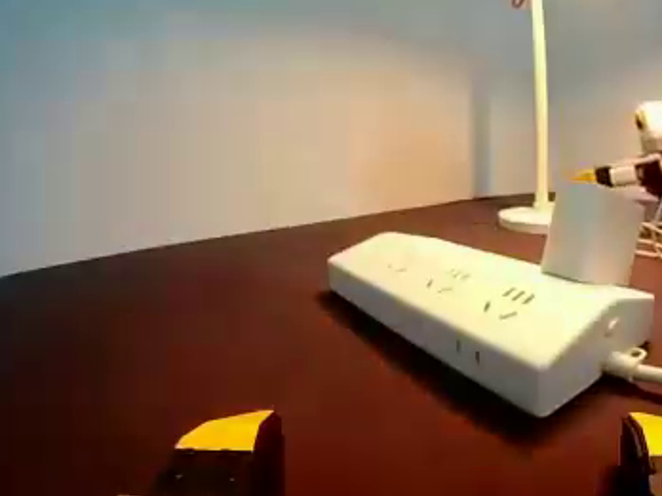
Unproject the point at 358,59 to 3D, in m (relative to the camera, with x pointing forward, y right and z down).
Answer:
(0.617, 0.031, -0.309)

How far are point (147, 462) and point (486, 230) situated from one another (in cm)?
44.3

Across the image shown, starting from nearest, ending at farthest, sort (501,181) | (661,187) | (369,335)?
(369,335)
(661,187)
(501,181)

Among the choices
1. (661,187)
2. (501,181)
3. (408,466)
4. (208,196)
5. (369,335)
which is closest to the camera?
(408,466)

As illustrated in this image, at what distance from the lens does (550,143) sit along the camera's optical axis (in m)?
0.868

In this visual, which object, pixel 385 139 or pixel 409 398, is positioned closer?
pixel 409 398

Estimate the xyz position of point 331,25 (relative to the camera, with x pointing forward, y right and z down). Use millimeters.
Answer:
(587, -19, -356)

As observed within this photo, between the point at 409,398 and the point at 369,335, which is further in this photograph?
the point at 369,335

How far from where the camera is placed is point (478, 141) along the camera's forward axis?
74.7cm

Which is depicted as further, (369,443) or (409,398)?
(409,398)

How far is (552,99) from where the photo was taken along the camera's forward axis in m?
0.831

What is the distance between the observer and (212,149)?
557mm

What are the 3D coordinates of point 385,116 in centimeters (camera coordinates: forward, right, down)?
(65.7, 8.5, -22.2)

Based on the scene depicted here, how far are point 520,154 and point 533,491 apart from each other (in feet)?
2.750

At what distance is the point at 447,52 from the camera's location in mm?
679

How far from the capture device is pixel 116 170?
50.4 centimetres

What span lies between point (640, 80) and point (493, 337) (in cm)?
80.7

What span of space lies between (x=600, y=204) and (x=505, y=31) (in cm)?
75.5

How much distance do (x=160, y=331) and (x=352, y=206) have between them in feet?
1.470

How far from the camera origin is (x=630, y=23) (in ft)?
1.876

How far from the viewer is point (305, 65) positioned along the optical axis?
0.586 meters

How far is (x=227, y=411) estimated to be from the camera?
0.169 m

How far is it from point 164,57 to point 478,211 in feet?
1.779
